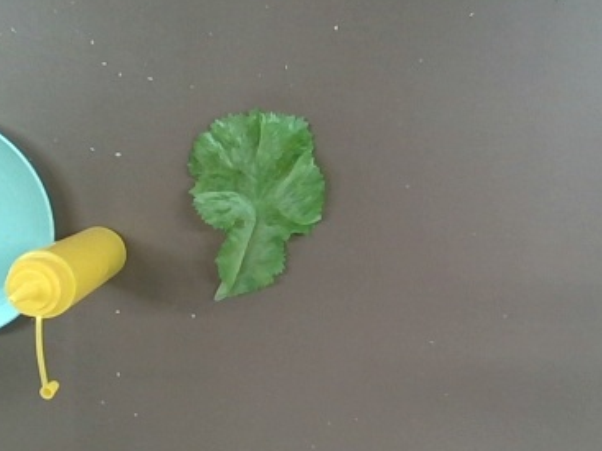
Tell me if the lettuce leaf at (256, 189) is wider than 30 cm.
Nope.
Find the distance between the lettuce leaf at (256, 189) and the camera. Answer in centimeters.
54.7
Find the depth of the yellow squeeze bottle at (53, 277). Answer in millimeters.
420
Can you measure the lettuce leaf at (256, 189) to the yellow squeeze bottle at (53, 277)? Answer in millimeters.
194
